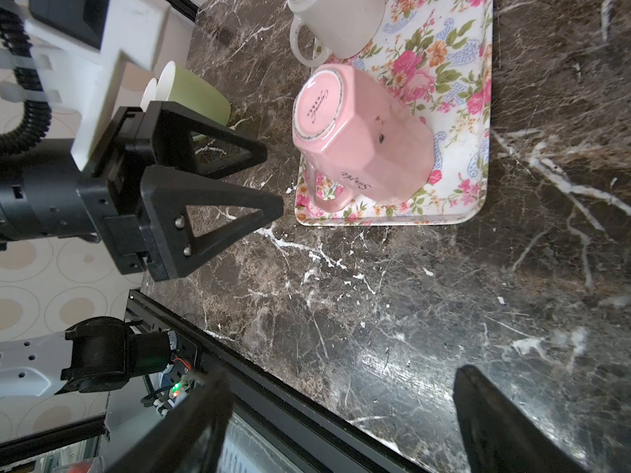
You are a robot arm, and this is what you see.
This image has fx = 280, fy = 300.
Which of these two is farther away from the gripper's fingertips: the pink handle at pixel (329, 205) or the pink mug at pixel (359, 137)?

the pink handle

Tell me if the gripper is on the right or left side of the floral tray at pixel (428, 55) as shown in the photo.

left

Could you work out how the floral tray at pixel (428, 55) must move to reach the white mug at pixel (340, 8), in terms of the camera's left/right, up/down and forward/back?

left: 8.6 cm, up: 5.3 cm and forward: 1.4 cm

